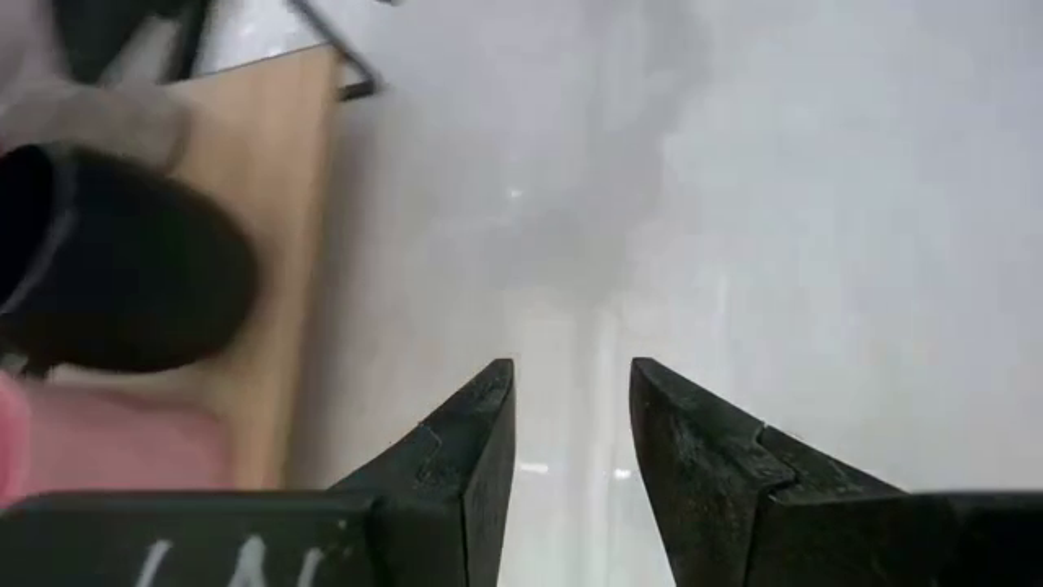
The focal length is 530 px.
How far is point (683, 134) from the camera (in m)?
0.289
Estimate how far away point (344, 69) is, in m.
0.367
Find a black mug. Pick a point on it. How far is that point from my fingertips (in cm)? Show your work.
Where the fingertips would meet: pixel (574, 390), depth ≈ 11.0 cm
Black mug: pixel (127, 261), depth ≈ 21.9 cm
Forward = object depth − fingertip depth = 21.9 − 11.0 = 10.9 cm
Right of the fingertips ≈ -17.7 cm
Down from the fingertips ≈ -3.4 cm
Total distance = √(forward² + right² + down²) = √(10.9² + (-17.7)² + (-3.4)²) = 21.1 cm
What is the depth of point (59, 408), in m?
0.210
